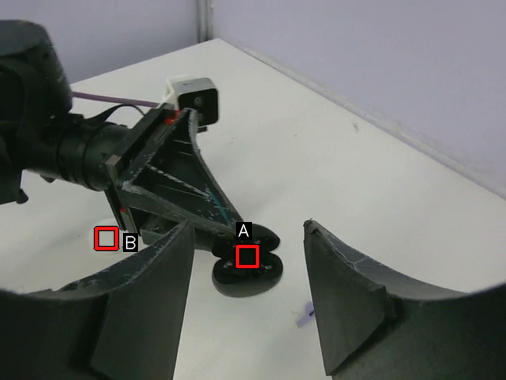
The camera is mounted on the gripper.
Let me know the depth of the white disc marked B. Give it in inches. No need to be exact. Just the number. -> 14
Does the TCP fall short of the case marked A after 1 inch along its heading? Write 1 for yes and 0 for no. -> 0
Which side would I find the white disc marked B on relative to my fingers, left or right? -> left
